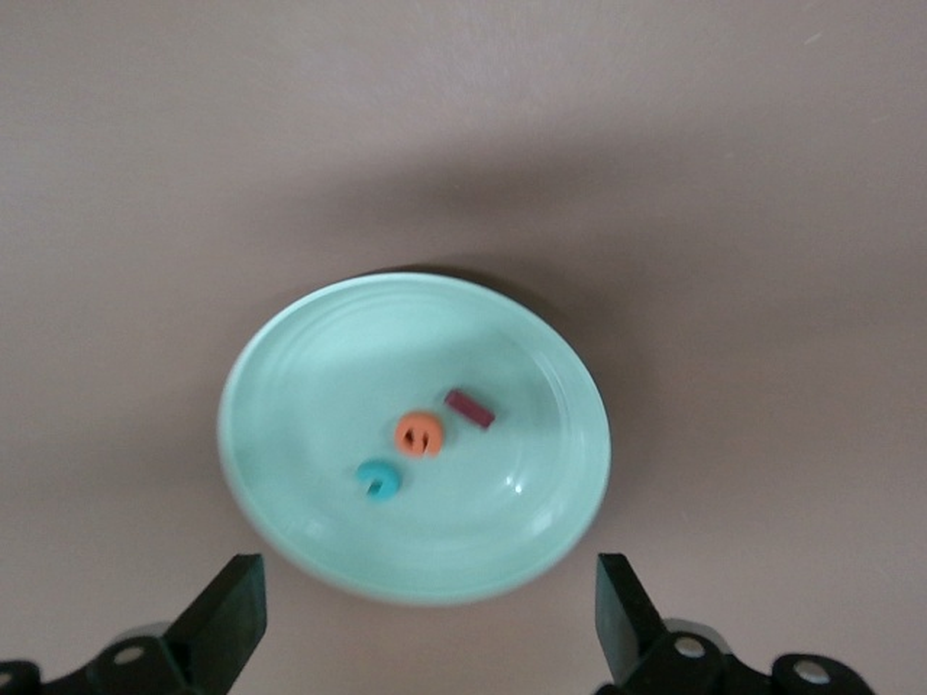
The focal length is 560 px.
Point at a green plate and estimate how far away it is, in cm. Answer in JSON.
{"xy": [290, 506], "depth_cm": 31.2}
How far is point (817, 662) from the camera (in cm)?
9.5
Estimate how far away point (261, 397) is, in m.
0.288
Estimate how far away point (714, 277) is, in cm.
27.0
